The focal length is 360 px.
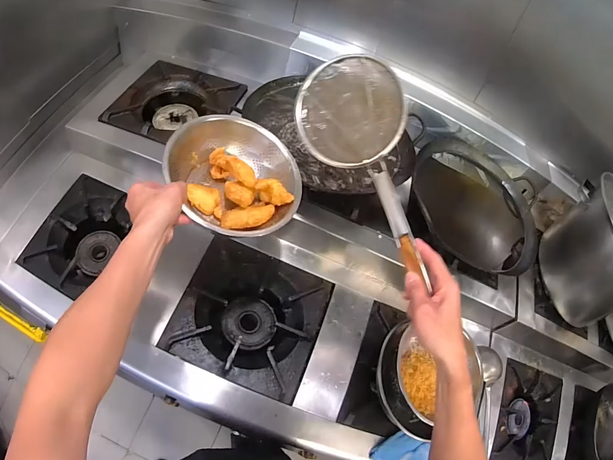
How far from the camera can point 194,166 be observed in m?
0.603

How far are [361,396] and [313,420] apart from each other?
121 millimetres

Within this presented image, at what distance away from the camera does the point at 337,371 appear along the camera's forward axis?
726 mm

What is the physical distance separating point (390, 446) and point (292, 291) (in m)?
0.423

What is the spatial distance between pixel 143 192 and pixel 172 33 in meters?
0.860

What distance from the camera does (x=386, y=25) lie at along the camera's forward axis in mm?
805

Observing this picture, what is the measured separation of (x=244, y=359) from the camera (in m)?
0.680

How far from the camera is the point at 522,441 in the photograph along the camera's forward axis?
0.718 meters

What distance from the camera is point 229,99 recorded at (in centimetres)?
87.3

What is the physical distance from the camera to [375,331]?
2.601 ft

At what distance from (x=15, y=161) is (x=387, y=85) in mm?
903

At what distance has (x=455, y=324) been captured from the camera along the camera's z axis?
1.297 feet

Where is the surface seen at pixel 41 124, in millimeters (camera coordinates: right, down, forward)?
(-701, -295, 735)

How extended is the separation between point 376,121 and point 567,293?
0.787 meters

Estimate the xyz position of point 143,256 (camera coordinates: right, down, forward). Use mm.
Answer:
(-177, 30, 361)

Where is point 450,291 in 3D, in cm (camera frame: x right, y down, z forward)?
(17.8, 7.3, 40.7)

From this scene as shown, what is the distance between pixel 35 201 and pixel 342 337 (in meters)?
0.830

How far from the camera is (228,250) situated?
2.598 feet
